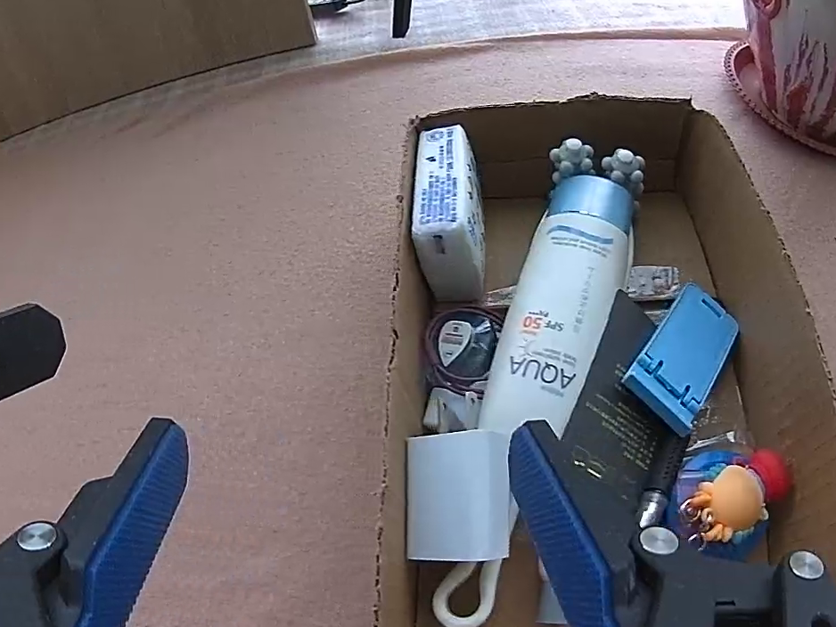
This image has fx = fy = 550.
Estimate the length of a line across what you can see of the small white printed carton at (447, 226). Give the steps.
Real size ≈ 8.9 cm
Opposite edges: (438, 128), (454, 301)
Size in the image = sqrt((454 - 438)^2 + (301 - 128)^2) = 174 px
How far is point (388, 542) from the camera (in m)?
0.164
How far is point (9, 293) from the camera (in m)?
0.383
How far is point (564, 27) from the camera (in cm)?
42.6
